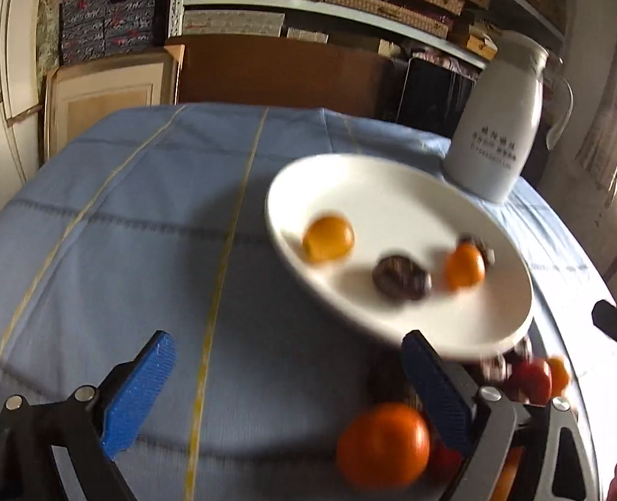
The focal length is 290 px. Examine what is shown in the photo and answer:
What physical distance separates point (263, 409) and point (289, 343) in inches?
1.81

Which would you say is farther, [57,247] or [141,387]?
[57,247]

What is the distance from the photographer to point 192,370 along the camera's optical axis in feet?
0.475

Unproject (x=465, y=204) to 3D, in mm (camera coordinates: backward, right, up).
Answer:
(-303, 188, 55)

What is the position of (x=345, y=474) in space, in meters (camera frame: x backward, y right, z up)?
(-0.100, 0.019, -0.101)

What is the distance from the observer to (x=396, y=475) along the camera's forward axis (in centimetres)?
9.3

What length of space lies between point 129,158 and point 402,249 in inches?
13.07

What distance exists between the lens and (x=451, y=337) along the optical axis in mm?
181

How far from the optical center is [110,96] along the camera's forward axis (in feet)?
2.623

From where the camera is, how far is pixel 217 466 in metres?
0.108

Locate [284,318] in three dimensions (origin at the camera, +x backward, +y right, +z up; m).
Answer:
(-0.185, -0.016, -0.044)

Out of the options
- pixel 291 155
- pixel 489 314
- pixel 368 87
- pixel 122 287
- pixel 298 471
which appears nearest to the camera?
pixel 298 471

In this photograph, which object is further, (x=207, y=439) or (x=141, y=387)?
(x=207, y=439)

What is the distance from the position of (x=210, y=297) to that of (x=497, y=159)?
44.6cm

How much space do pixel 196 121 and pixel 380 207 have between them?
1.091ft

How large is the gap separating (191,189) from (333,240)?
0.165 metres

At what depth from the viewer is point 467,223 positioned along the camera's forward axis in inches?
11.65

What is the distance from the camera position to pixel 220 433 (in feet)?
0.401

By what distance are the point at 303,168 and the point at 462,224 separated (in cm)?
19.1

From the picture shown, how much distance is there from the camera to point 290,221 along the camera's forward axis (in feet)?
0.742

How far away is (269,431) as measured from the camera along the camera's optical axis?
129 millimetres

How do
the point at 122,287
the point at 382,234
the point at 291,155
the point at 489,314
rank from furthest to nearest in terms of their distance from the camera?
1. the point at 291,155
2. the point at 382,234
3. the point at 489,314
4. the point at 122,287

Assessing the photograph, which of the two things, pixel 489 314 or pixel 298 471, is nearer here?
pixel 298 471
